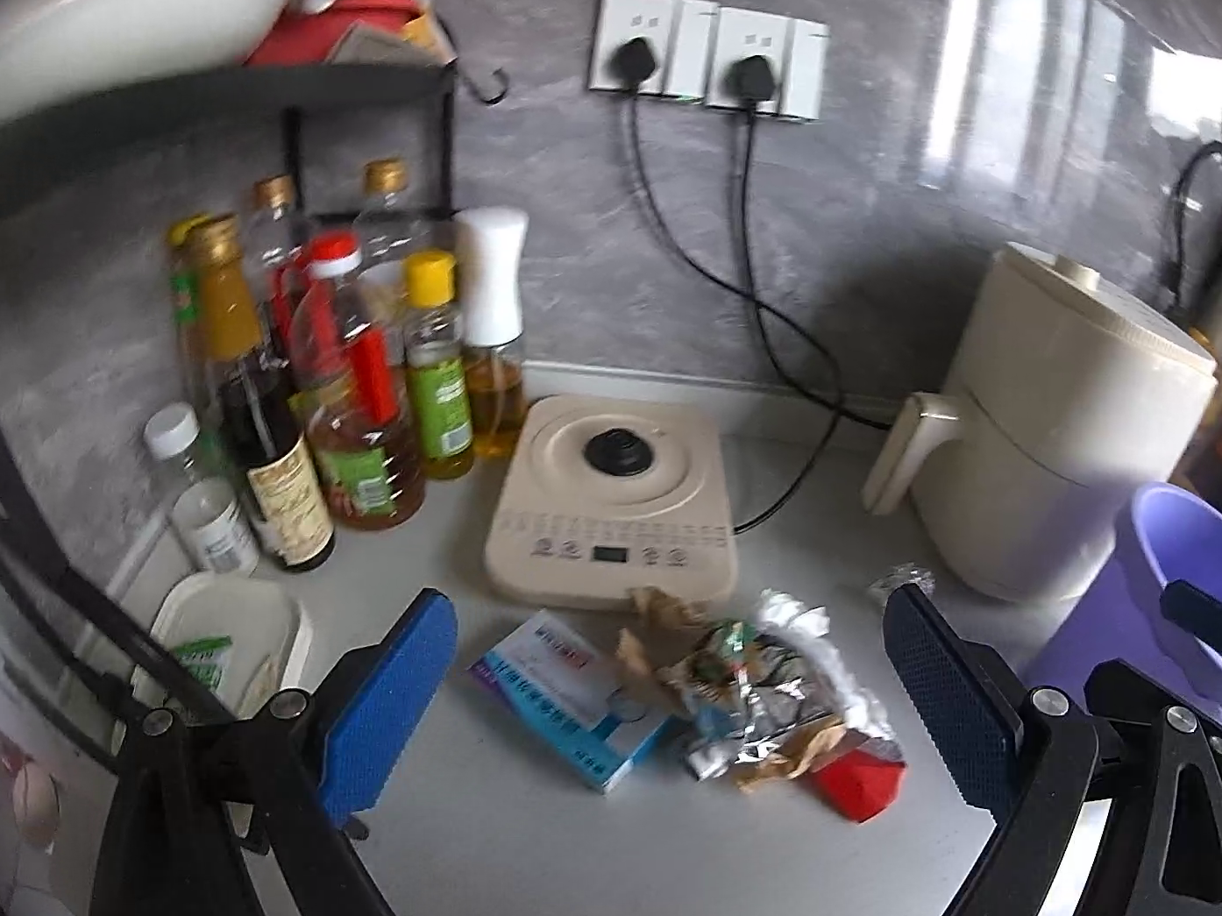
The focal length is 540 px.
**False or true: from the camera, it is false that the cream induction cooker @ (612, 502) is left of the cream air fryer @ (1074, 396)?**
false

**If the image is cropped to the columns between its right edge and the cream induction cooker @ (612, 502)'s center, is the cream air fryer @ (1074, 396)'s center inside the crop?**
yes

